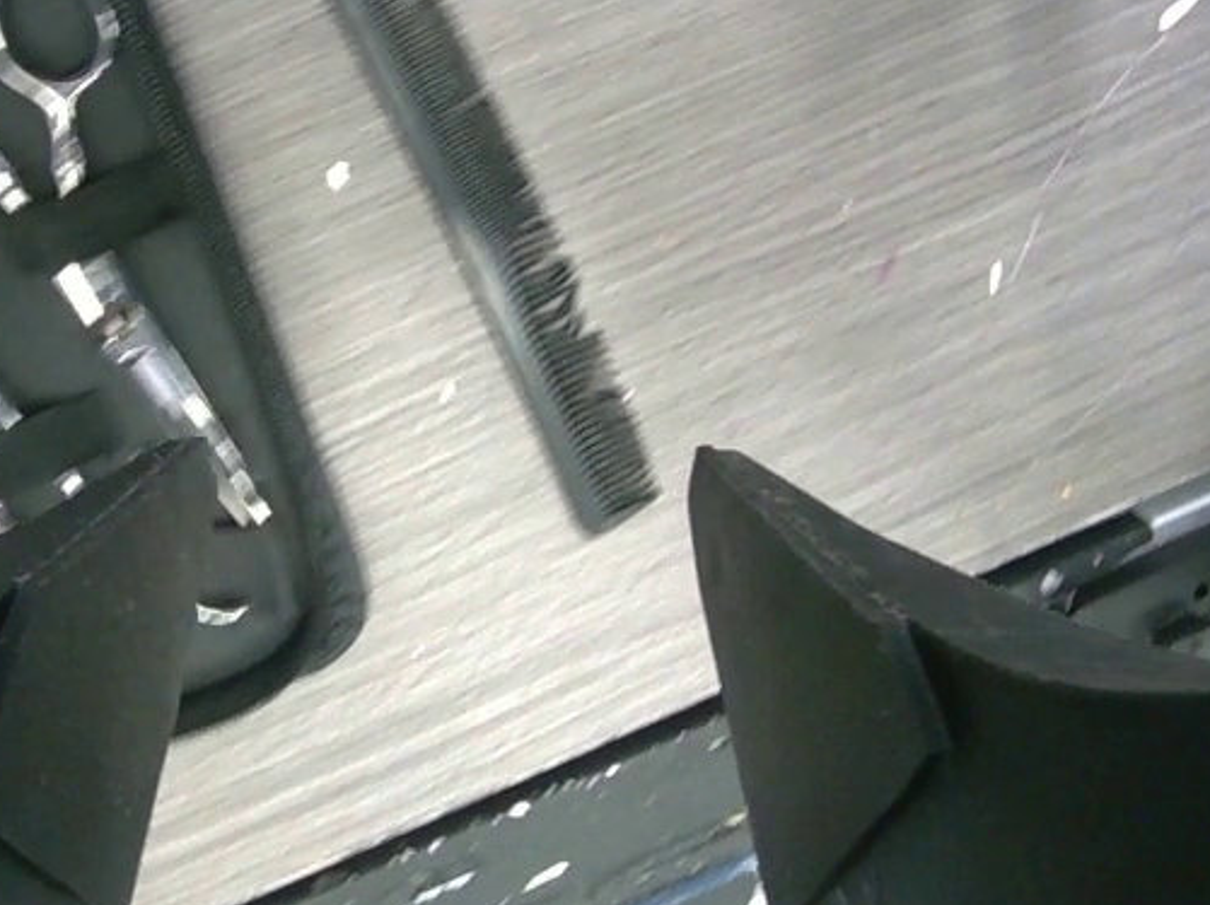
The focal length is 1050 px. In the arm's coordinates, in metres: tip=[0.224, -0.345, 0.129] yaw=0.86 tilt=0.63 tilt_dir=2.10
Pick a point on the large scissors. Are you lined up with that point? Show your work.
Large scissors: pixel (92, 285)
Where the gripper would land if lowered straight down: (344, 290)
Offset right in the image ≈ -0.057 m
Offset up in the image ≈ 0.006 m
Image right, in the arm's axes = (cos(yaw), sin(yaw)) = (cos(0.86), sin(0.86)) = (0.652, 0.758)
Image up, in the arm's axes = (-sin(yaw), cos(yaw)) = (-0.758, 0.652)
Move = offset right × image right + offset up × image up = -0.057 × (0.652, 0.758) + 0.006 × (-0.758, 0.652) = (-0.042, -0.039) m
Target = tip + move = (0.224, -0.345) + (-0.042, -0.039) = (0.182, -0.384) m
Length of the move = √((-0.042)² + (-0.039)²) = 0.057 m
Lined up (within 0.02 m)? 0.057 ≥ 0.02, so no
